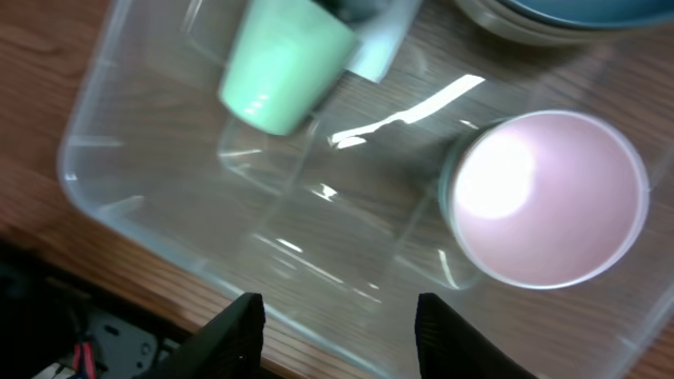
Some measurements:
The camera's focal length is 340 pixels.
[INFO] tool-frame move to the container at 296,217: Left: 0.034 m; down: 0.076 m; forward: 0.188 m.
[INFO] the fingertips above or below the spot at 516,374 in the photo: Above.
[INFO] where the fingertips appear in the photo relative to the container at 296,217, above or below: Below.
